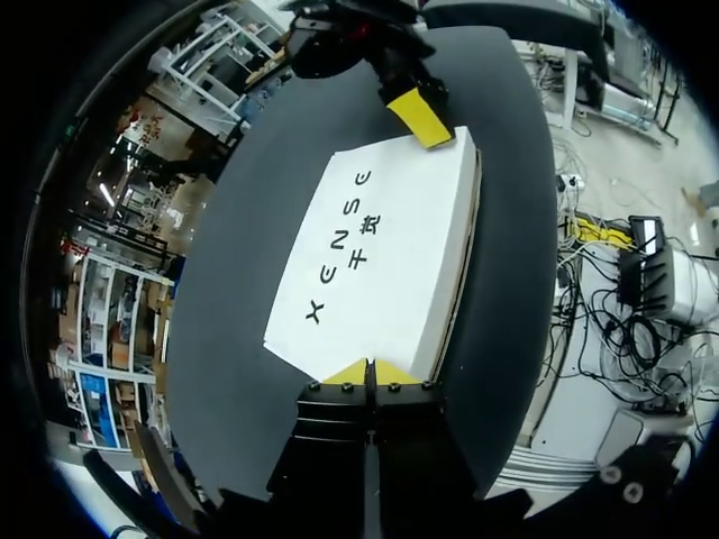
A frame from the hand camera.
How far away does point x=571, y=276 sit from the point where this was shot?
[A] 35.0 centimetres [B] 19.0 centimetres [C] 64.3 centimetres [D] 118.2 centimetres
[C] 64.3 centimetres
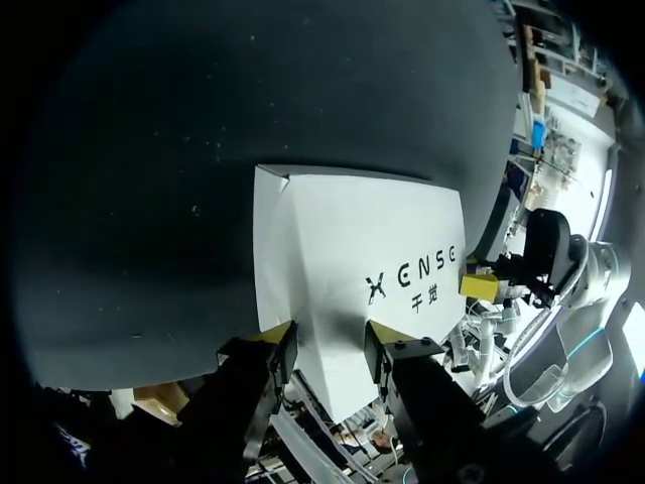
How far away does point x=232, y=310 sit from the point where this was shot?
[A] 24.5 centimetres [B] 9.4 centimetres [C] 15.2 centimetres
[C] 15.2 centimetres
